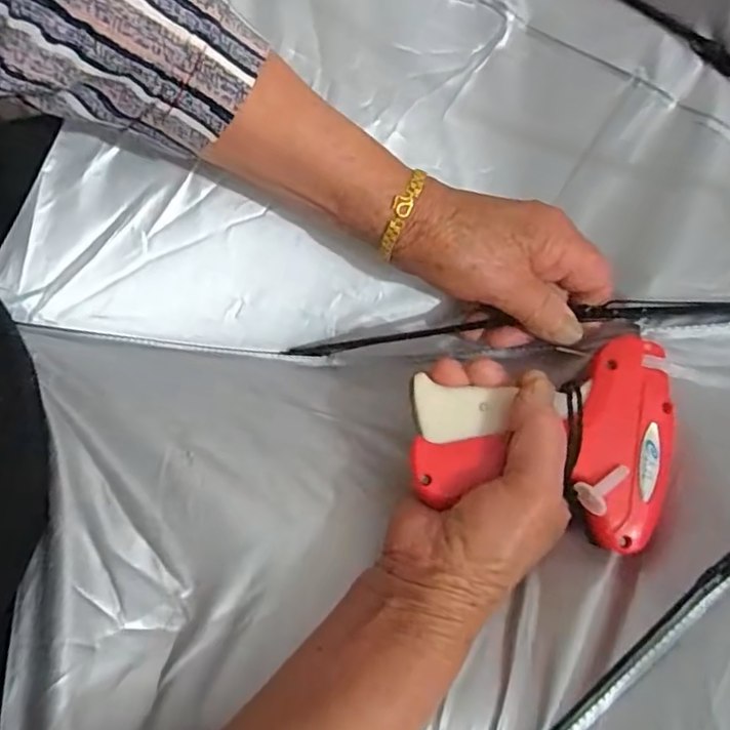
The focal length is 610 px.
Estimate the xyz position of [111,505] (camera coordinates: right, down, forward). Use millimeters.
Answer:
(-125, 70, 299)

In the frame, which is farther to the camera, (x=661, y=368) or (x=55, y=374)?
(x=55, y=374)

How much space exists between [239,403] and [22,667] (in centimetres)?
16.0

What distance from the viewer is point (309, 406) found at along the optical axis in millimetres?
357

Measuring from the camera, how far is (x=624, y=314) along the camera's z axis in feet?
1.025

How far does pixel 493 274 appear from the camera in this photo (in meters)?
0.285

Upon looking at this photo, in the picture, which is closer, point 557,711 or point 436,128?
point 557,711

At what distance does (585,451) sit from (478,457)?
51 mm

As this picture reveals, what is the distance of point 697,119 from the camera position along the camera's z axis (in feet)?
1.061

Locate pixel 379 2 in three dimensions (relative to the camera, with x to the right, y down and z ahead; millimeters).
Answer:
(9, -223, 373)

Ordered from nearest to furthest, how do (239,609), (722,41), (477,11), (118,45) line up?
(118,45) → (239,609) → (722,41) → (477,11)

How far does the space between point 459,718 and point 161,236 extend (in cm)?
29.3

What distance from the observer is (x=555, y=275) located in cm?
30.8

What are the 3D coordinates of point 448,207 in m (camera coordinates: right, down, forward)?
(0.039, -0.073, 0.281)

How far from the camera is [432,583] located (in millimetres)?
255

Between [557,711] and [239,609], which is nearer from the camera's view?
[557,711]

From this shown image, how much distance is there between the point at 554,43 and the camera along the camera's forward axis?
368 mm

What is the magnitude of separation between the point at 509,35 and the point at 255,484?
0.314 meters

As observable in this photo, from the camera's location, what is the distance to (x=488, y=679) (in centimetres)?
27.6

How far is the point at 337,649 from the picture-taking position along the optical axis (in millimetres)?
249

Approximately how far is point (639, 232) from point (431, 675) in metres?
0.247

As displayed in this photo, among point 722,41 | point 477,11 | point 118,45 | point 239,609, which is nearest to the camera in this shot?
point 118,45

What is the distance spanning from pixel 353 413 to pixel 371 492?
0.164 ft
